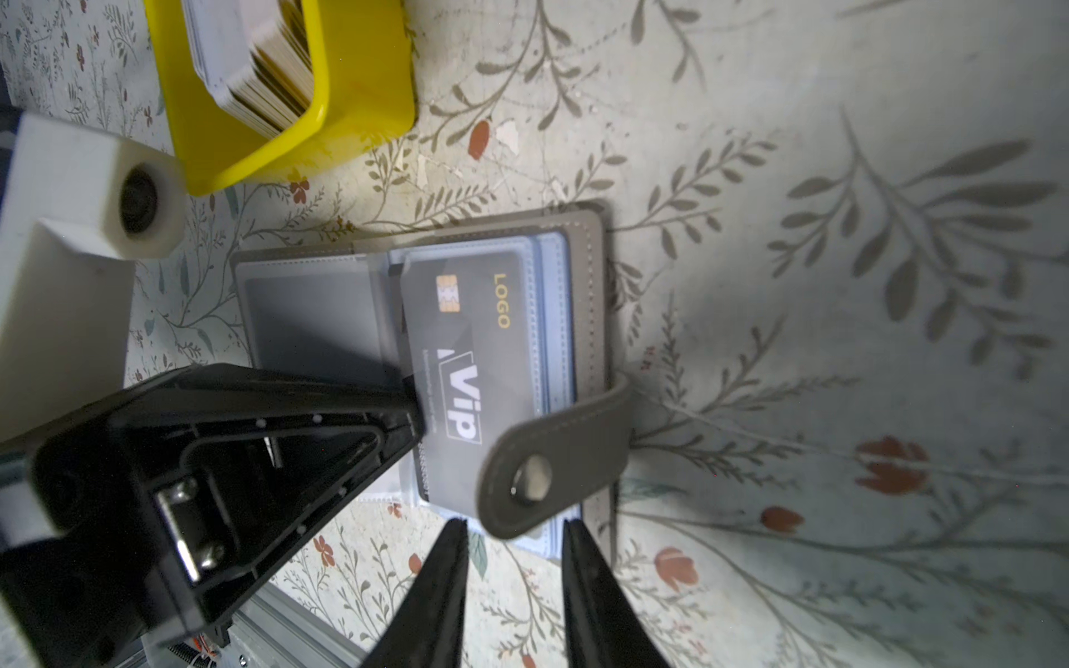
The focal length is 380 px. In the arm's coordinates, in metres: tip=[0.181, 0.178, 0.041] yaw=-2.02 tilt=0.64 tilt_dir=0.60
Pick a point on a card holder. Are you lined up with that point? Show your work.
Card holder: at (583, 301)
Where the gripper would land, going straight down: (566, 478)
Error right in the image ≈ 0.008 m
Error up in the image ≈ 0.055 m
Image right, in the arm's axes = (cos(yaw), sin(yaw)) = (cos(-2.02), sin(-2.02)) = (-0.434, -0.901)
Image up, in the arm's axes = (-sin(yaw), cos(yaw)) = (0.901, -0.434)
Move = error right × image right + error up × image up = 0.008 × (-0.434, -0.901) + 0.055 × (0.901, -0.434) = (0.046, -0.031) m
Target = tip + move = (0.181, 0.178) + (0.046, -0.031) = (0.227, 0.147) m
Length of the move = √(0.046² + (-0.031)²) = 0.055 m
Lined up (within 0.02 m)? 0.055 ≥ 0.02, so no
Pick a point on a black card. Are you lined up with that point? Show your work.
Black card: at (463, 346)
Where the gripper would land, going straight down: (566, 478)
Error right in the image ≈ -0.033 m
Error up in the image ≈ 0.040 m
Image right, in the arm's axes = (cos(yaw), sin(yaw)) = (cos(-2.02), sin(-2.02)) = (-0.434, -0.901)
Image up, in the arm's axes = (-sin(yaw), cos(yaw)) = (0.901, -0.434)
Move = error right × image right + error up × image up = -0.033 × (-0.434, -0.901) + 0.040 × (0.901, -0.434) = (0.050, 0.012) m
Target = tip + move = (0.181, 0.178) + (0.050, 0.012) = (0.231, 0.190) m
Length of the move = √(0.050² + 0.012²) = 0.051 m
Lined up (within 0.02 m)? 0.051 ≥ 0.02, so no
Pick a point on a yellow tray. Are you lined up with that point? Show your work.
Yellow tray: at (371, 93)
Where the gripper would land, going straight down: (566, 478)
Error right in the image ≈ -0.051 m
Error up in the image ≈ 0.110 m
Image right, in the arm's axes = (cos(yaw), sin(yaw)) = (cos(-2.02), sin(-2.02)) = (-0.434, -0.901)
Image up, in the arm's axes = (-sin(yaw), cos(yaw)) = (0.901, -0.434)
Move = error right × image right + error up × image up = -0.051 × (-0.434, -0.901) + 0.110 × (0.901, -0.434) = (0.121, -0.002) m
Target = tip + move = (0.181, 0.178) + (0.121, -0.002) = (0.302, 0.176) m
Length of the move = √(0.121² + (-0.002)²) = 0.121 m
Lined up (within 0.02 m)? 0.121 ≥ 0.02, so no
